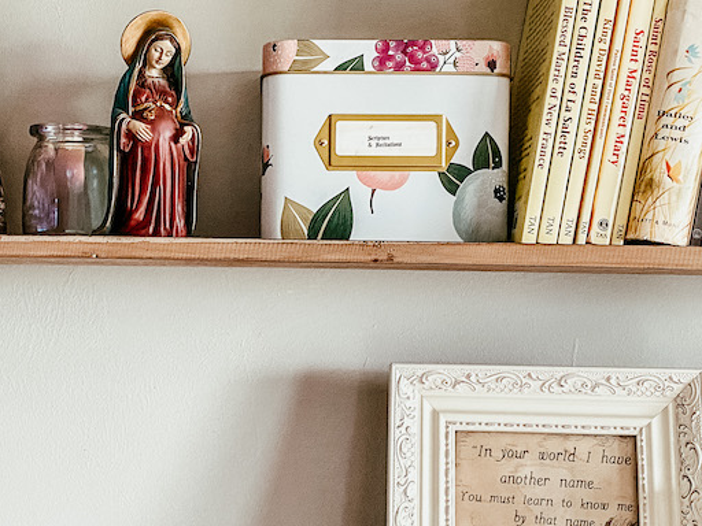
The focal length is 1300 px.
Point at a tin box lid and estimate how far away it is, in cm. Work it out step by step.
Pixel: (387, 56)
Edge pixels: (263, 56), (507, 58)
Size in pixels = √((507 - 263)² + (58 - 56)²) = 244 px
True size ≈ 15.0 cm
Distance from the camera = focal length · true size / size in pixels = 1300 · 15.0 / 244 = 79.9 cm
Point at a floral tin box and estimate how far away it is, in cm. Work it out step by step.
Pixel: (385, 140)
Edge pixels: (263, 140), (507, 140)
Size in pixels = 507 - 263 = 244 px
True size ≈ 15.0 cm
Distance from the camera = focal length · true size / size in pixels = 1300 · 15.0 / 244 = 79.9 cm
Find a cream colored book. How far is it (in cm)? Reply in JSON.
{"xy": [691, 66], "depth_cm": 75.4}
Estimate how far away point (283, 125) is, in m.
0.800
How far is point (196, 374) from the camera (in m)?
0.908
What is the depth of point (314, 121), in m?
0.799
